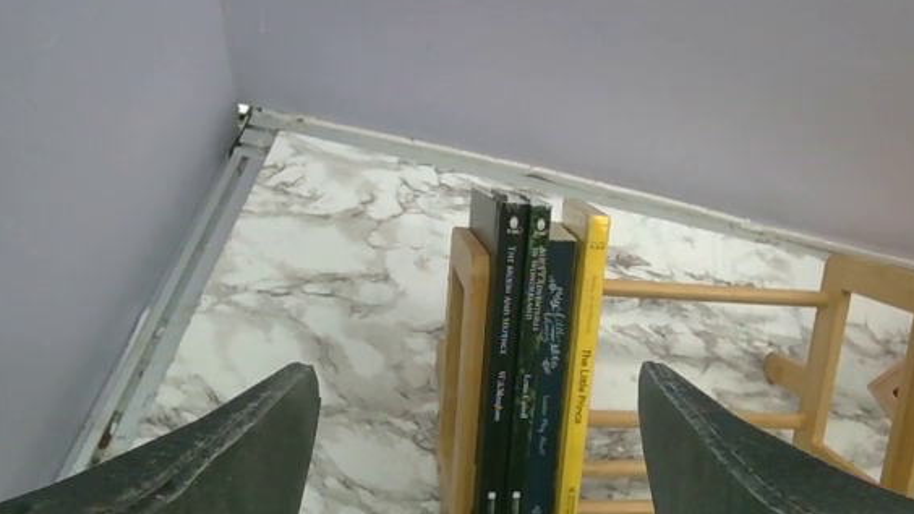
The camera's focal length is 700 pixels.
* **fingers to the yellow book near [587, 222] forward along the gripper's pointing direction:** 223 millimetres
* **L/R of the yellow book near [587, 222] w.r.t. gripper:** Right
